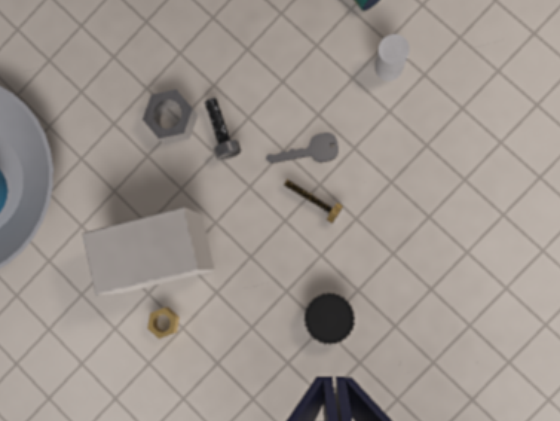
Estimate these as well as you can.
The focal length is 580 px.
Query: how far apart the cylinder at (391, 57) and the block at (147, 252)
[A] 334 mm
[B] 201 mm
Result: [B] 201 mm
Query: How far is the nut at (155, 326) from where the picture was taken?
[A] 408 mm
[B] 274 mm
[C] 607 mm
Result: [A] 408 mm
Query: Next, the distance between the nut at (155, 326) and the cap at (329, 319).
[A] 124 mm
[B] 267 mm
[C] 578 mm
Result: [A] 124 mm
